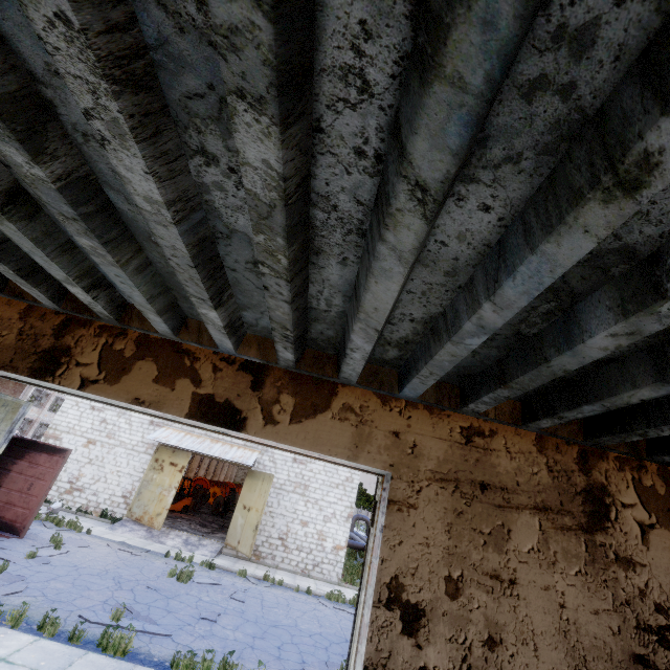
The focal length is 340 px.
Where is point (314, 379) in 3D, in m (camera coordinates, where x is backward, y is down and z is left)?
(-2.90, 0.39, 0.18)

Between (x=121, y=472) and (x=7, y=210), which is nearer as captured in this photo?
(x=7, y=210)

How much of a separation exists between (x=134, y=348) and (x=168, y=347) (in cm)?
27

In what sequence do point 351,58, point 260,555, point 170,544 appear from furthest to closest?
1. point 260,555
2. point 170,544
3. point 351,58

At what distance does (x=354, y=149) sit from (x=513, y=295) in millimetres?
856

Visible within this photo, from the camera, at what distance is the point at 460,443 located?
2773 mm

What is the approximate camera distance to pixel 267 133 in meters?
1.00

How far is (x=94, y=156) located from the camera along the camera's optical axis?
1.47m

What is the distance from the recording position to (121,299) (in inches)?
109

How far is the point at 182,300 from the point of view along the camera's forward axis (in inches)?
101

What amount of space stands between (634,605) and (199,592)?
1311 centimetres

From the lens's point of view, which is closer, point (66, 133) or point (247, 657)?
point (66, 133)

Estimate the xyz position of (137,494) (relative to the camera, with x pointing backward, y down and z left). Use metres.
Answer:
(-18.69, 8.91, 11.01)

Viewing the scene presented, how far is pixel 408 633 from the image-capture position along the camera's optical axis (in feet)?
7.25

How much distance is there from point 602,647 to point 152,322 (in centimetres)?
397

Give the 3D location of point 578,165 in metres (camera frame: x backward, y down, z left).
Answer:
(-0.97, -0.49, -0.70)

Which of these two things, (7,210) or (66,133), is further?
(7,210)

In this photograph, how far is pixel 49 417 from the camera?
4406 centimetres

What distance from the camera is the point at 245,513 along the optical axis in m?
18.0

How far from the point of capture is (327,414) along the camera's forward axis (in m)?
2.78

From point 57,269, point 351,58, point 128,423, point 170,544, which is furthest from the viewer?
point 128,423

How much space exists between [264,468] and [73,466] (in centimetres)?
1070

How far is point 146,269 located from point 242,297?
24.4 inches
